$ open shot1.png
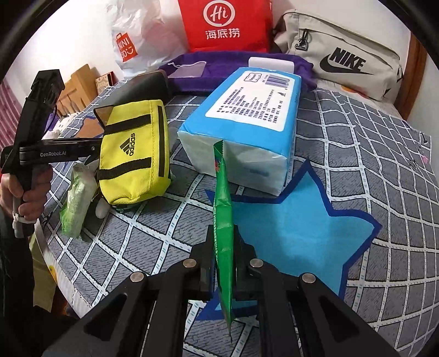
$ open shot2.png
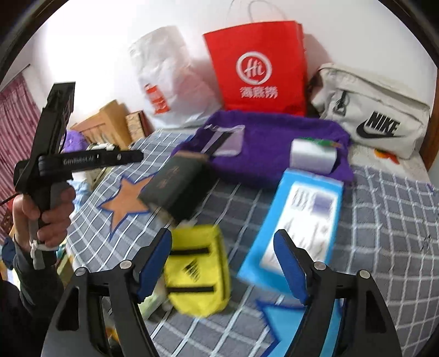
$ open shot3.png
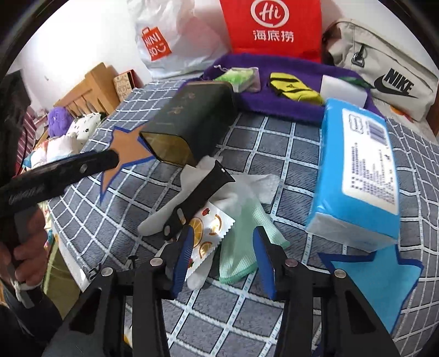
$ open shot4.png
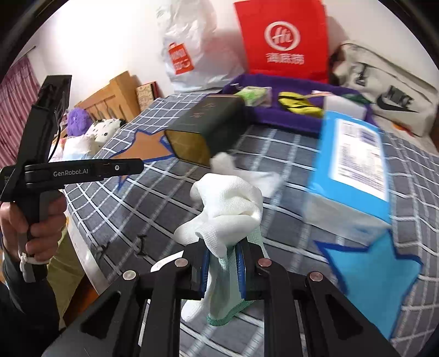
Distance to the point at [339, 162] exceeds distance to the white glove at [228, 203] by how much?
It's 0.024m farther away.
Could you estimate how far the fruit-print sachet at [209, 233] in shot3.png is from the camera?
Close to 0.131m.
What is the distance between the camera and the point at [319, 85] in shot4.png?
0.313m or so.
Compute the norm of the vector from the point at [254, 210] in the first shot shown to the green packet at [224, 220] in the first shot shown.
Straight line: 0.054m.
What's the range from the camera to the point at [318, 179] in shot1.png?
Estimated at 0.149m.
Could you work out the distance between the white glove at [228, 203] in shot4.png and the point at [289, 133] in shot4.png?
That's roughly 0.208m.
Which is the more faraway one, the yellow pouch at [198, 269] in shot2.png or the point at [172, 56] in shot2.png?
That would be the point at [172, 56] in shot2.png.
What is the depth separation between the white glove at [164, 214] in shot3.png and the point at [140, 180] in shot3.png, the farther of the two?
Close to 0.055m.
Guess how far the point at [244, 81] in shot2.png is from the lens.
The point at [244, 81] in shot2.png sits about 0.361m away.
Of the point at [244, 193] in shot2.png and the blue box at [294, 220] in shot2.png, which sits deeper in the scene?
The point at [244, 193] in shot2.png sits farther back.
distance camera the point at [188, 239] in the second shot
I'd estimate 0.187m.
